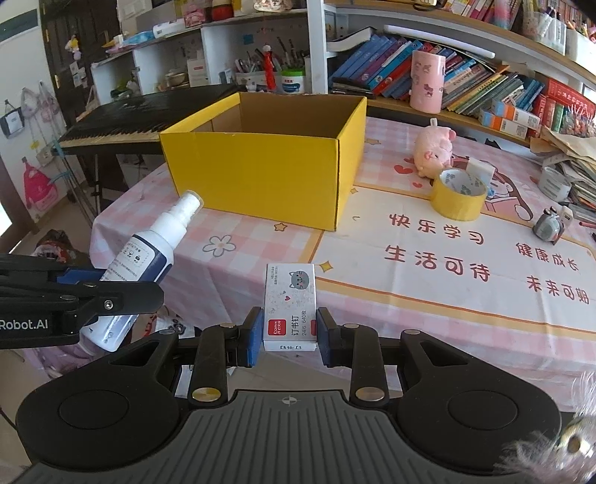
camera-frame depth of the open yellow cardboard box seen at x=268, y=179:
0.304 metres
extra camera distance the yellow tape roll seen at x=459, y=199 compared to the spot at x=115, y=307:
0.198 metres
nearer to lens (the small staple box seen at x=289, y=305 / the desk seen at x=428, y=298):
the small staple box
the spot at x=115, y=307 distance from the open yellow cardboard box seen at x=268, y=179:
0.228 metres
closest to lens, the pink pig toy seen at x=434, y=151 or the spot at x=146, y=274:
the spot at x=146, y=274
